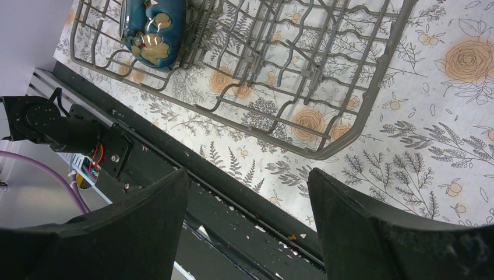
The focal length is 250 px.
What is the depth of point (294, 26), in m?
0.330
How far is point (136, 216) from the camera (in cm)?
8.2
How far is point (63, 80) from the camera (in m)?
0.573
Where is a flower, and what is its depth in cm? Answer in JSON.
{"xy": [469, 59], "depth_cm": 24.9}
